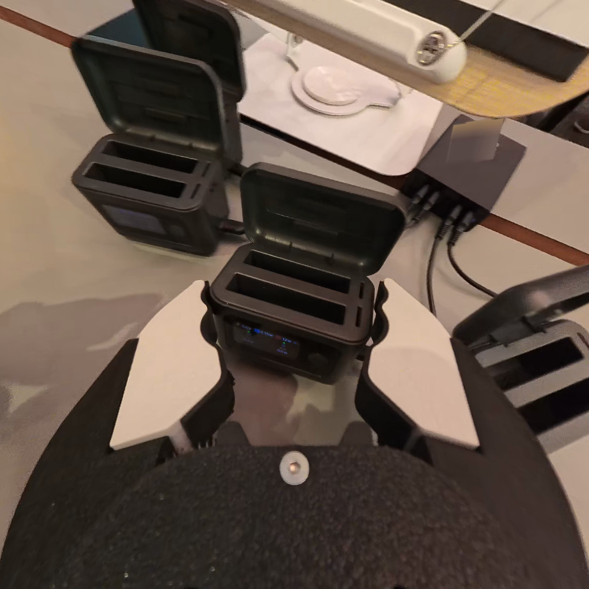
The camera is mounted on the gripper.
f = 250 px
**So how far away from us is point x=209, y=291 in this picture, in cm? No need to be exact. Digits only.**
11

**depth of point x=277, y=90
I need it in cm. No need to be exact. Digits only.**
26

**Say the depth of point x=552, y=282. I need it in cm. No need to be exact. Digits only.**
8

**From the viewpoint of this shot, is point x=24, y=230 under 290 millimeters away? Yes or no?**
yes

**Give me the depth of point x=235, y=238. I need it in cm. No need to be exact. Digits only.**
19

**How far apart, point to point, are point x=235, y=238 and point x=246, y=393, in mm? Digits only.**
112

